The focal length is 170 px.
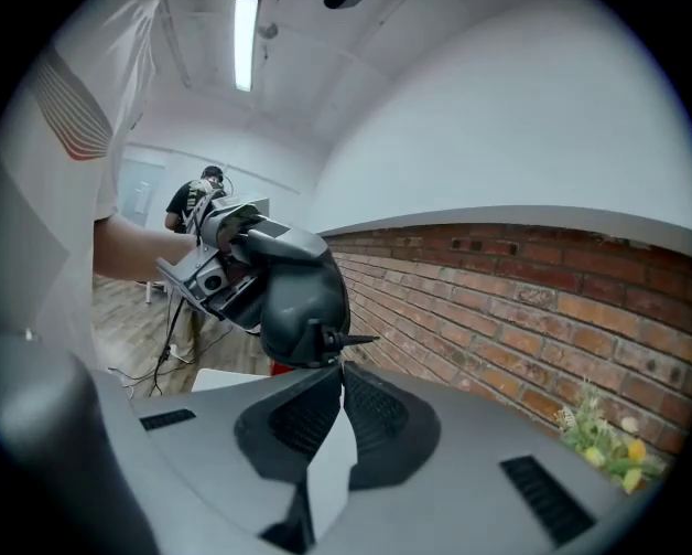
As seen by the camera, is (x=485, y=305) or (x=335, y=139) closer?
(x=485, y=305)

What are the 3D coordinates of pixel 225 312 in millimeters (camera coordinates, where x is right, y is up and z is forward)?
(-133, -38, 158)

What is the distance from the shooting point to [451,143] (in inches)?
17.62

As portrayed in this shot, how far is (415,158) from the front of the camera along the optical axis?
0.602 meters

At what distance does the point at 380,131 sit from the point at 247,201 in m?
1.323

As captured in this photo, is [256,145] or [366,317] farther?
[256,145]

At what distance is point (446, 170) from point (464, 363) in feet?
2.001

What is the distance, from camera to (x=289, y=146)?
7.436ft

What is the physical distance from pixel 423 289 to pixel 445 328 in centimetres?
17.1

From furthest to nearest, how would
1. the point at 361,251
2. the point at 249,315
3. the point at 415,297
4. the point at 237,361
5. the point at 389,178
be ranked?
the point at 237,361
the point at 361,251
the point at 389,178
the point at 415,297
the point at 249,315

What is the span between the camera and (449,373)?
1.386 ft

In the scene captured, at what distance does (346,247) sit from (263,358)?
1.477 m

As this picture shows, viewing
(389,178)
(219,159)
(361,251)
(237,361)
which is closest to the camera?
(389,178)

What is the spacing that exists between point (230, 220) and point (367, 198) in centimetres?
87.1

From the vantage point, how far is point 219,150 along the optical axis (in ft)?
6.124

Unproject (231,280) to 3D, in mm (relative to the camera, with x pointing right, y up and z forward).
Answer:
(-130, -3, 169)

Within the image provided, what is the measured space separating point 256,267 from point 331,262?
97 millimetres

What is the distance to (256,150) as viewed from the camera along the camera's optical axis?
2091 mm

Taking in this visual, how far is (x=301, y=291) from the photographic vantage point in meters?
0.128

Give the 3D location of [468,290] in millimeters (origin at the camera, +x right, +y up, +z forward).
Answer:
(384, -40, 453)

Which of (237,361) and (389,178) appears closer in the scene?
(389,178)

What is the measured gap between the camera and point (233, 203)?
15.8 cm

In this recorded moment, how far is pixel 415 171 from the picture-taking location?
0.587 metres
